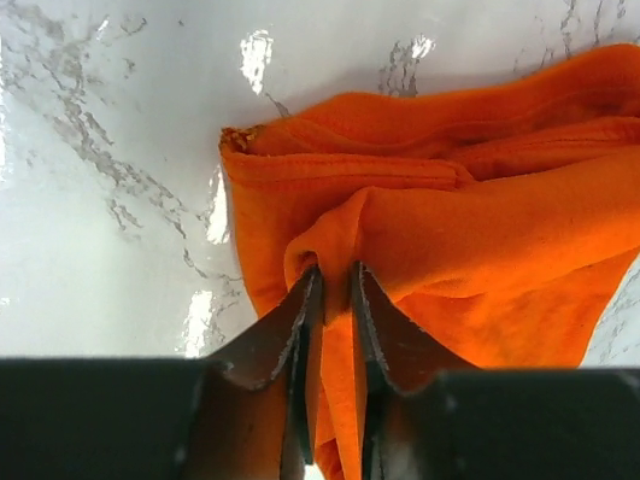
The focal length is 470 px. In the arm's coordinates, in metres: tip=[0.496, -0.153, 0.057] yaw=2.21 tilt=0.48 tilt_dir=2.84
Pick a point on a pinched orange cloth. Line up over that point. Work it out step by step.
Pinched orange cloth: pixel (500, 208)
Going straight down, the gripper lands at: (335, 272)
Gap right in the picture ≈ 0.059 m
Gap up in the picture ≈ 0.009 m
Picture right, in the arm's axes = (cos(yaw), sin(yaw)) = (cos(2.21), sin(2.21)) = (-0.597, 0.803)
Picture up, in the arm's axes = (-sin(yaw), cos(yaw)) = (-0.803, -0.597)
Move = gap right × picture right + gap up × picture up = 0.059 × (-0.597, 0.803) + 0.009 × (-0.803, -0.597) = (-0.042, 0.042) m
New position = tip + move = (0.496, -0.153) + (-0.042, 0.042) = (0.454, -0.111) m
Distance to move = √((-0.042)² + 0.042²) = 0.059 m
Lined up before the move (within 0.02 m)? 0.059 ≥ 0.02, so no
